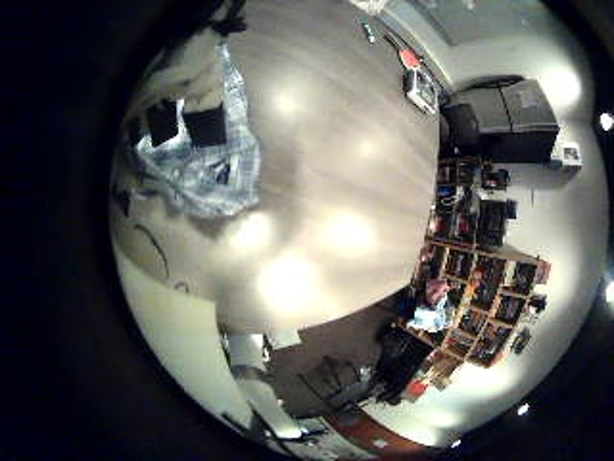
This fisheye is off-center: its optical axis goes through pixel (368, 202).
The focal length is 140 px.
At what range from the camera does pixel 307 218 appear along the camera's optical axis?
0.26 metres

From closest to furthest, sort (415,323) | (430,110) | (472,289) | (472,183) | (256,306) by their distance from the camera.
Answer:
1. (256,306)
2. (430,110)
3. (415,323)
4. (472,289)
5. (472,183)

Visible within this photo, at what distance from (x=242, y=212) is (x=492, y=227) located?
210.1 centimetres

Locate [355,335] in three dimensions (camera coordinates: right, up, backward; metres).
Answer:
(-0.148, -1.574, -1.326)

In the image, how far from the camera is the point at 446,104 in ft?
4.07

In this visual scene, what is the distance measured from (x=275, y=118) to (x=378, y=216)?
12.68 inches

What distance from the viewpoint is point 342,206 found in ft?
1.02

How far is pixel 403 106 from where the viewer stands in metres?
0.43

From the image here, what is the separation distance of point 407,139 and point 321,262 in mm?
440

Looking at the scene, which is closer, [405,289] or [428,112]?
[428,112]

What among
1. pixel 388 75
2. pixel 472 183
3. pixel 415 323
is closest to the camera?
pixel 388 75

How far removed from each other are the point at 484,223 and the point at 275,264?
2.04 meters

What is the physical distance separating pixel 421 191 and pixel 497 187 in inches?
66.82

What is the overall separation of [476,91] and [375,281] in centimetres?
232.5

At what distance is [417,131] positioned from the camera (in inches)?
19.03

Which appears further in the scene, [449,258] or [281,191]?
[449,258]

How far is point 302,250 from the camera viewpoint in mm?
258

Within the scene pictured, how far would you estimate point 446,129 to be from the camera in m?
1.43

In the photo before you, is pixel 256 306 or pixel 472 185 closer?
pixel 256 306

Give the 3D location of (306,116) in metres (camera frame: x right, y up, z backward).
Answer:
(-0.123, 0.171, -0.244)

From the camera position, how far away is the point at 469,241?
1666 mm

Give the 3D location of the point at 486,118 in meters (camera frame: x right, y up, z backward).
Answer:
(1.502, 1.079, -1.320)

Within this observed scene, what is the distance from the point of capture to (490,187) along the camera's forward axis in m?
1.44
